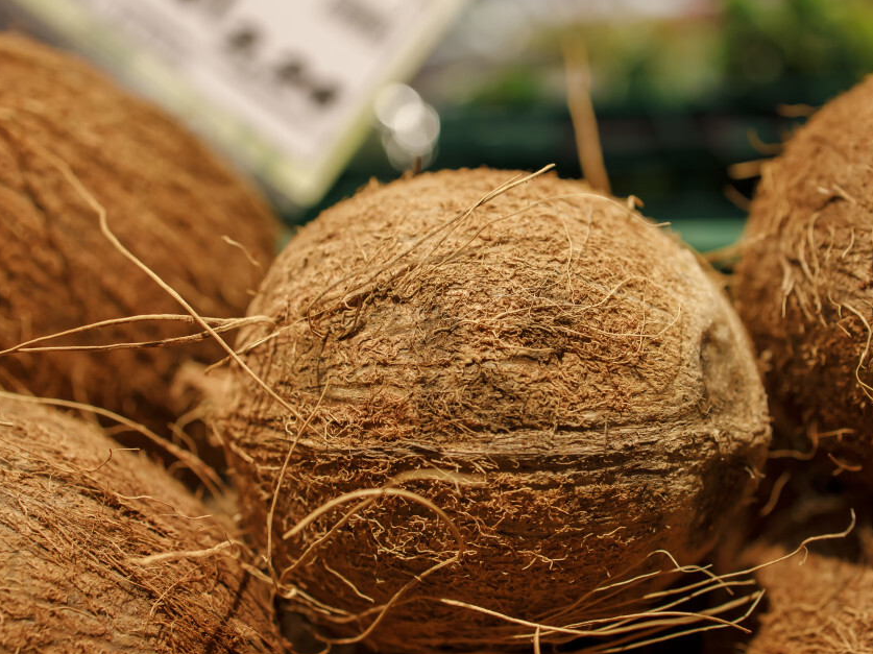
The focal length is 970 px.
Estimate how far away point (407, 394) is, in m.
0.206
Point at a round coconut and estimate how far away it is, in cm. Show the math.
Location: (488, 410)
Edges: (227, 446), (756, 374)
Size in pixels = √((756 - 227)² + (446 - 374)²) = 534 px
Real size ≈ 11.6 cm
Distance from the camera = focal length · real size / size in pixels = 970 · 11.6 / 534 = 21.1 cm
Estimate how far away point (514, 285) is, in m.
0.210
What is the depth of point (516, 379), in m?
0.205
